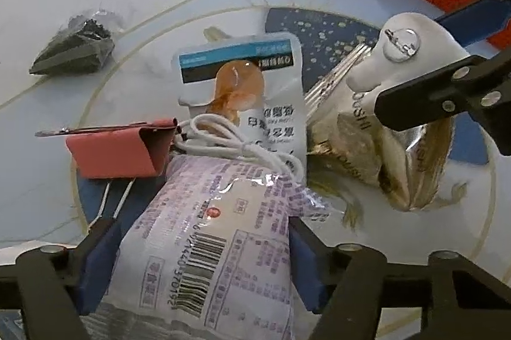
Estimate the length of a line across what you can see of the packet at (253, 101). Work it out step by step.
Actual size ~ 6.2 cm
Edge pixels: (187, 106), (303, 98)
Apparent size = sqrt((303 - 187)**2 + (106 - 98)**2) = 116 px
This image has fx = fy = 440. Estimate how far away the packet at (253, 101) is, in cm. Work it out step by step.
Distance from the camera = focal length * actual size / apparent size = 440 * 6.2 / 116 = 23.5 cm
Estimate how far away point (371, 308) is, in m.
0.071
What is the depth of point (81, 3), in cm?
35.0
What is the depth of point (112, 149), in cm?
20.6
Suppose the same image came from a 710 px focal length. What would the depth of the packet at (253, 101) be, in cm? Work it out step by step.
Distance from the camera = focal length * actual size / apparent size = 710 * 6.2 / 116 = 37.9 cm
